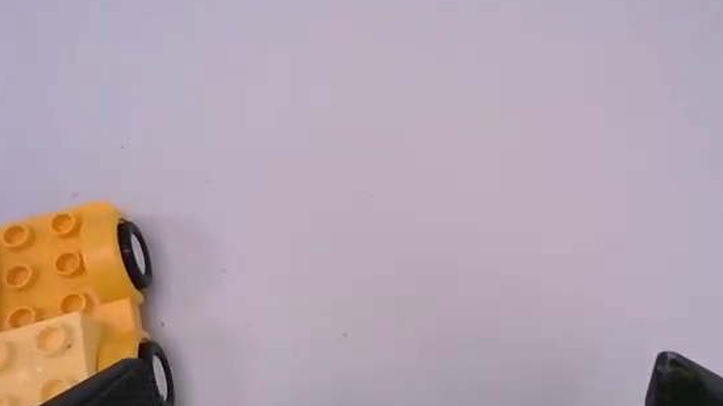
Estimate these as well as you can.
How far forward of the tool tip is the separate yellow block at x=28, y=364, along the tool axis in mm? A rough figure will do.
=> 45
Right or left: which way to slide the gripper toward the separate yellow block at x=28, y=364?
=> left
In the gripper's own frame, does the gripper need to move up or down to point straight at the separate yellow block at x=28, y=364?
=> down
